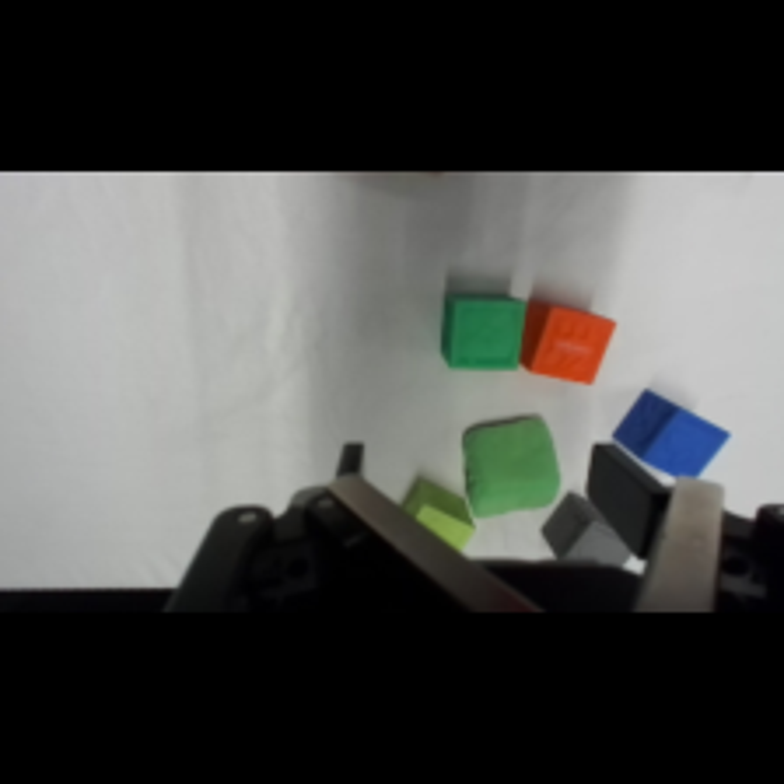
What does the red block at (568, 344) measure across, in centimetres? Round it.
6
What's the spatial distance between the green block at (512, 467) and the red block at (568, 344), in centimetres? Round it.
12
checking depth order, the green cube at (439, 509) or the red block at (568, 344) nearer the camera?
red block
5 cm: is the green block at (512, 467) wider than that?
yep
Quick one: depth of the green block at (512, 467), in centimetres? Round it.
38
